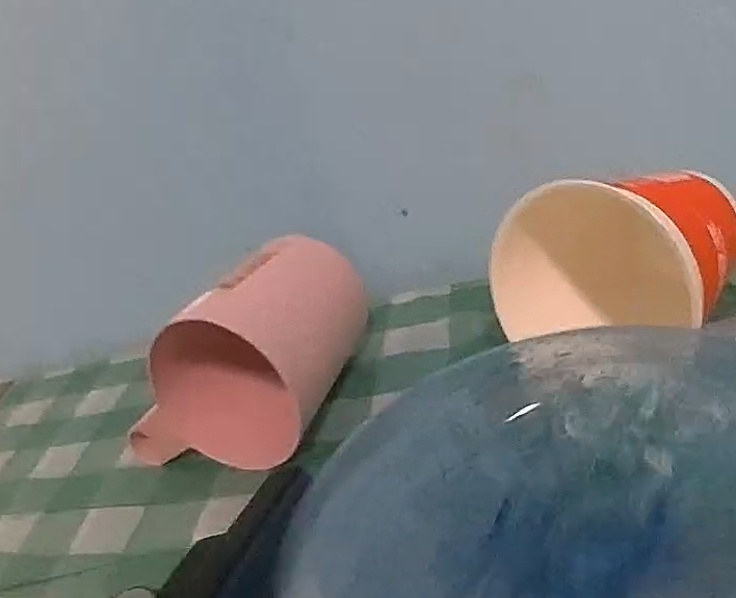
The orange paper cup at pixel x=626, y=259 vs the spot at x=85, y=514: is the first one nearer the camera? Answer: yes
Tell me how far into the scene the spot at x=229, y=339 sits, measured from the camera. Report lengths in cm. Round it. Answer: ~29 cm
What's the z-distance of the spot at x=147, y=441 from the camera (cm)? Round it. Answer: ~29 cm
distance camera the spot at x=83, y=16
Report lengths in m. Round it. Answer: ~0.35 m
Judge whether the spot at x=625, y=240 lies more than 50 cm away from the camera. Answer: no
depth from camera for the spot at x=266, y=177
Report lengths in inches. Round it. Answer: ~15 in
